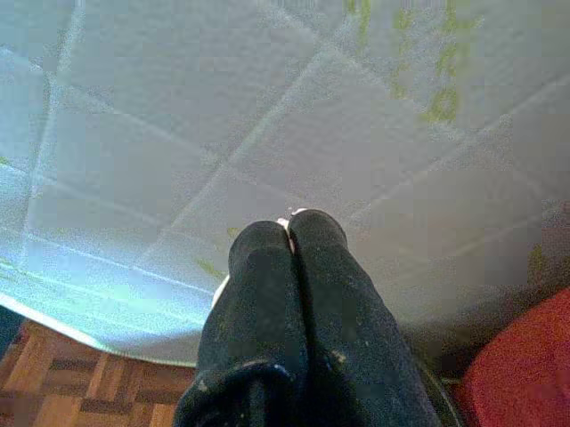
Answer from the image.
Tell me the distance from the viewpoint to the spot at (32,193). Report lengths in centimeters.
26.6

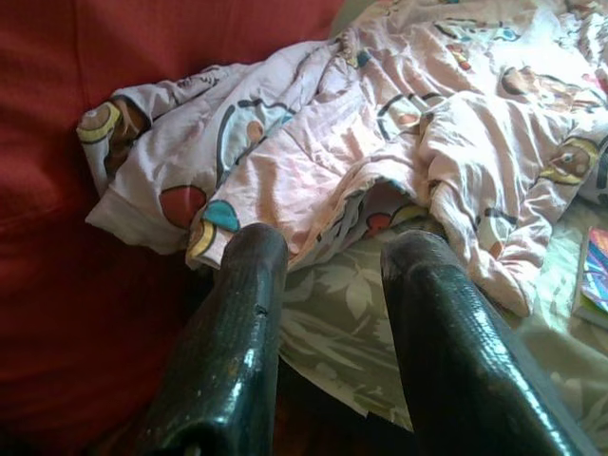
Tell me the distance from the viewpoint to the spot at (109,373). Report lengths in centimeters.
68.8

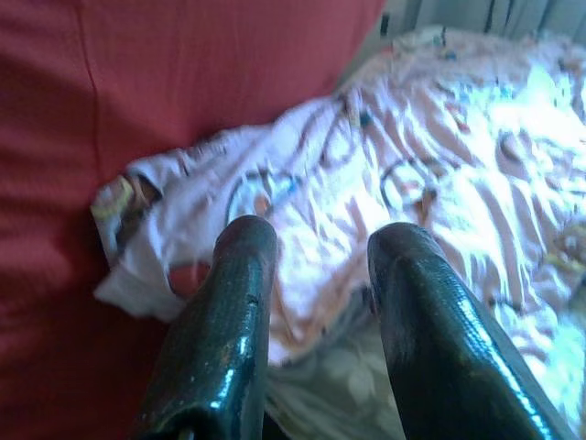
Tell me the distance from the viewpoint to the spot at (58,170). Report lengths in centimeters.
37.7

